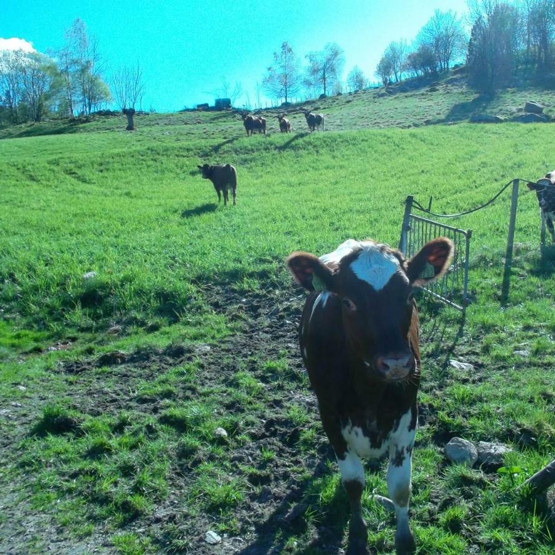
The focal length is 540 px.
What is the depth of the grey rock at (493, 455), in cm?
499.2
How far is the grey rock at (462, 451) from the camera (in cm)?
504.7
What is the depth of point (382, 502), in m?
4.625
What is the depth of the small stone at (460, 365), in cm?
700.8
